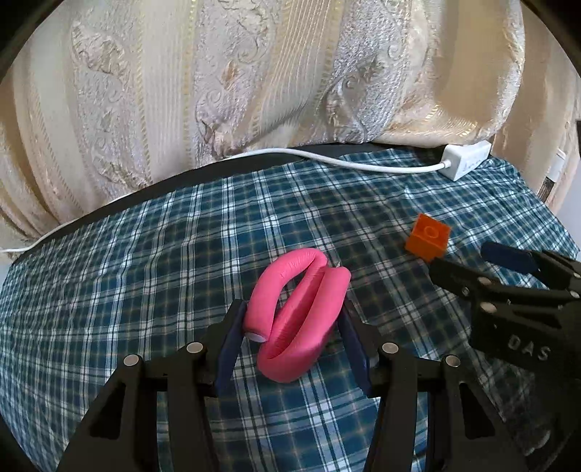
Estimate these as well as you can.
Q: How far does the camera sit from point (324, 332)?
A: It's 9.9 centimetres away.
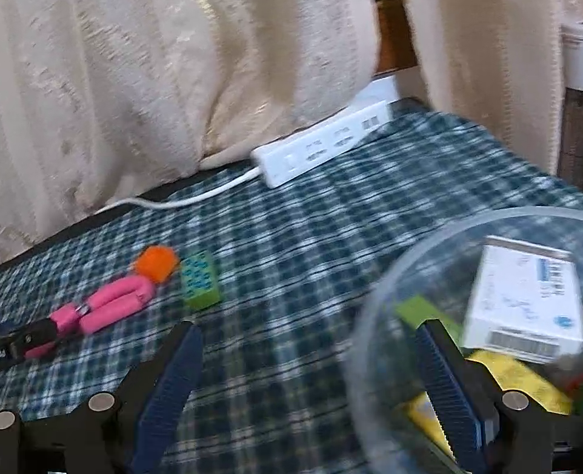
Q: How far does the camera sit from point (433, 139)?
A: It's 41.4 centimetres away.
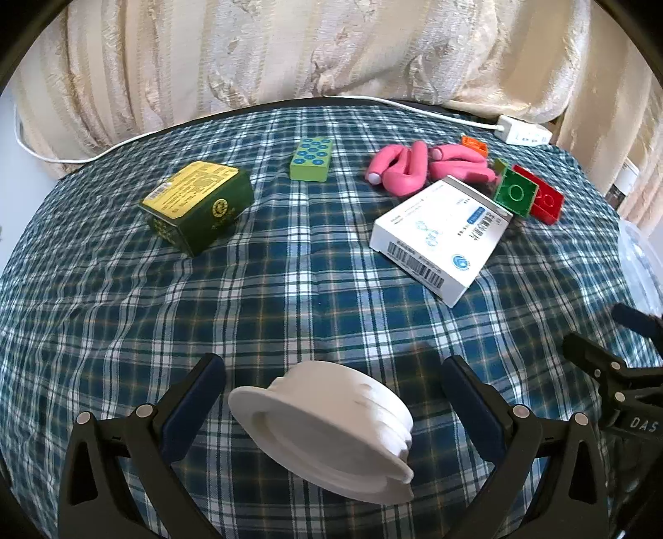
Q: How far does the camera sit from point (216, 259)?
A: It's 14.8 centimetres away.
